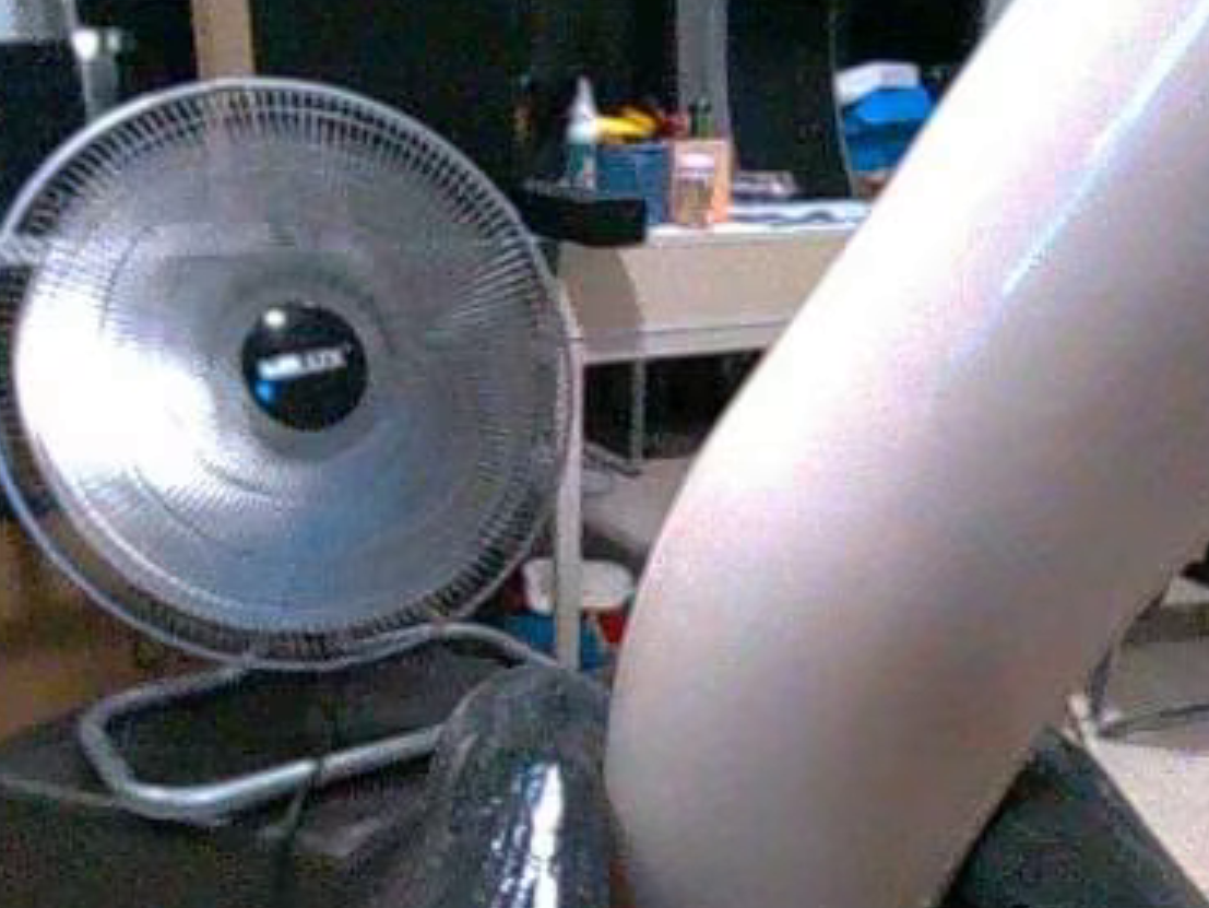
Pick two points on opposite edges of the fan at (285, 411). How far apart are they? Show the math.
Real span: about 49.2 cm
Edge pixels: (183, 90), (395, 758)
Apparent span = sqrt((395 - 183)^2 + (758 - 90)^2) = 701 px
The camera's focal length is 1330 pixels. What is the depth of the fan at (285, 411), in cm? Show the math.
Depth = focal length * real span / apparent span = 1330 * 49.2 / 701 = 93.3 cm
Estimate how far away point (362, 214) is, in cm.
95.7
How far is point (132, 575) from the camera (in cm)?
91.4
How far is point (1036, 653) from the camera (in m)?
0.064
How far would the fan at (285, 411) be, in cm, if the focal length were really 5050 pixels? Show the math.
Depth = focal length * real span / apparent span = 5050 * 49.2 / 701 = 354.4 cm
